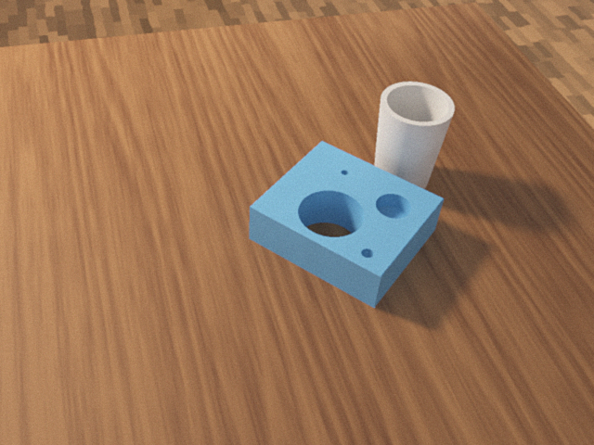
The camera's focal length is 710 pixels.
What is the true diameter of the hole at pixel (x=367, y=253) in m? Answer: 0.008 m.
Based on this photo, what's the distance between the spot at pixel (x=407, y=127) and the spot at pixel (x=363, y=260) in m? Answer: 0.098 m.
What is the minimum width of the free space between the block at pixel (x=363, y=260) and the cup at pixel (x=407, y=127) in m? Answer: 0.011 m.
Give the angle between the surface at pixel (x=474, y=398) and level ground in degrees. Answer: 0°.
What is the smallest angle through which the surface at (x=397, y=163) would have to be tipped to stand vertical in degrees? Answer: 4°.
